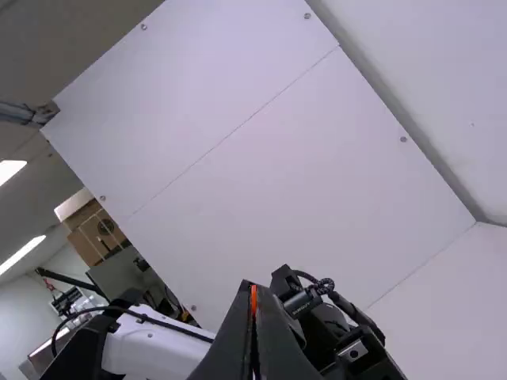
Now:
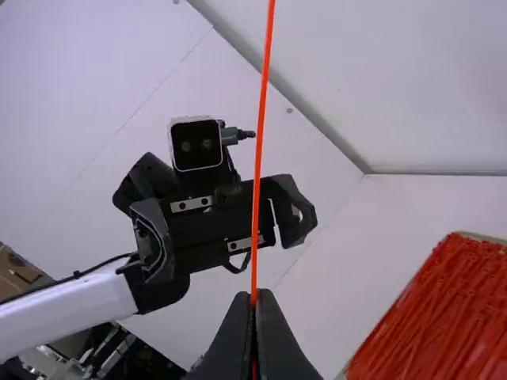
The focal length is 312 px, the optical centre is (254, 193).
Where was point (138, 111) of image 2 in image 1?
[251, 118]
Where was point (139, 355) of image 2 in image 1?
hidden
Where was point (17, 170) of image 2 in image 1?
[136, 156]
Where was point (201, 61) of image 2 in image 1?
[321, 77]
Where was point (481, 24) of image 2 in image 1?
out of view
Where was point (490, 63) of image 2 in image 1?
out of view
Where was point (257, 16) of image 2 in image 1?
[395, 39]
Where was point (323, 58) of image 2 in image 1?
[465, 91]
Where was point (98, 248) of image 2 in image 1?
[189, 241]
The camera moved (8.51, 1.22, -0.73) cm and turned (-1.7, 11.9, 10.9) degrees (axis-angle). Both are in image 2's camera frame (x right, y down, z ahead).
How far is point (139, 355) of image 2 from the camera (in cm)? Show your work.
Match in image 1: hidden, so can't triangulate
Depth by eye ≈ 174.1 cm
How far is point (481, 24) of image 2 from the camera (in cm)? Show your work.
Match in image 1: out of view, so can't triangulate
Depth by eye ≈ 38.0 cm
